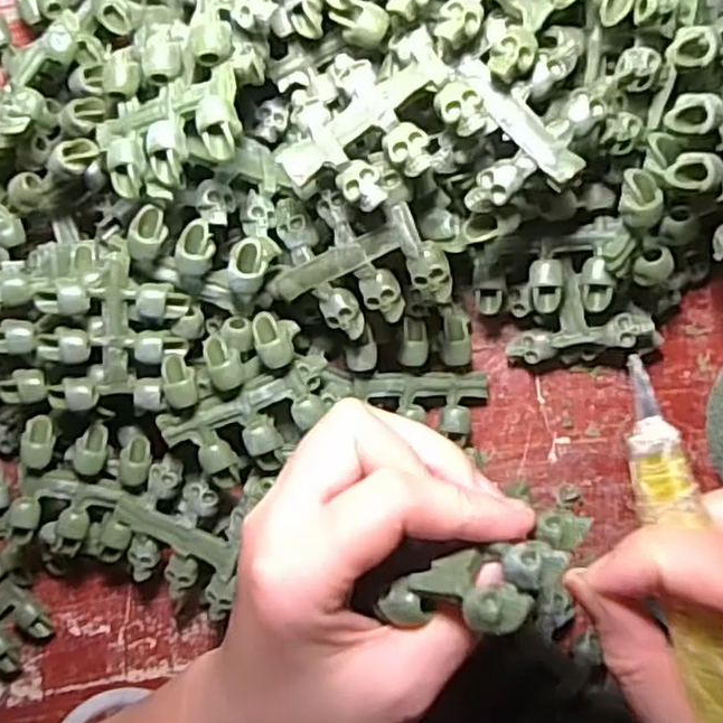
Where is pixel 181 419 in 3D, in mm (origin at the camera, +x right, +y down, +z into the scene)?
(-72, 23, 286)

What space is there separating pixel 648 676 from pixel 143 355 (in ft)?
0.649

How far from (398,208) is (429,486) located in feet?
0.318

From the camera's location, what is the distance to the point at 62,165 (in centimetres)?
26.5

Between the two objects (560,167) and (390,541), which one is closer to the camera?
(390,541)

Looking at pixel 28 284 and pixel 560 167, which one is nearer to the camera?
pixel 560 167

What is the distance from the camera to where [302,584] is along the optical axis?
0.209 m

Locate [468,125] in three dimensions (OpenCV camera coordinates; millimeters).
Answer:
(33, -75, 239)

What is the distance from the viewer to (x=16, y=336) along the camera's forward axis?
0.903 ft

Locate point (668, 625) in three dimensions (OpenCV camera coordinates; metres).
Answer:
(0.088, 0.077, 0.229)

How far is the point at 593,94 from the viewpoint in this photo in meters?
0.248

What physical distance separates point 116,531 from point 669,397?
24.5 centimetres

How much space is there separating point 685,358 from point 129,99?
253 millimetres

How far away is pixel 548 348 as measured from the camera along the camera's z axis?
318 mm

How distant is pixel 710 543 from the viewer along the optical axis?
212mm

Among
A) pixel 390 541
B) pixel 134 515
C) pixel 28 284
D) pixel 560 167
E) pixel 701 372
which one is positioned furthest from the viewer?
pixel 701 372

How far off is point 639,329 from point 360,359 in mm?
111

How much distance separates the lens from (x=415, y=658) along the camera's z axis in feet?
0.734

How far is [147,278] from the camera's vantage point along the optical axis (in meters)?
0.279

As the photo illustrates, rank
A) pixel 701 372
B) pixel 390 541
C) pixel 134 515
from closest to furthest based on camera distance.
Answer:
pixel 390 541 → pixel 134 515 → pixel 701 372

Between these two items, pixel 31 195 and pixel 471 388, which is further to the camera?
pixel 471 388

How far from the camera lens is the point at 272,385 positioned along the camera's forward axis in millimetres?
286

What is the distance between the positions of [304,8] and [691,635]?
0.236m
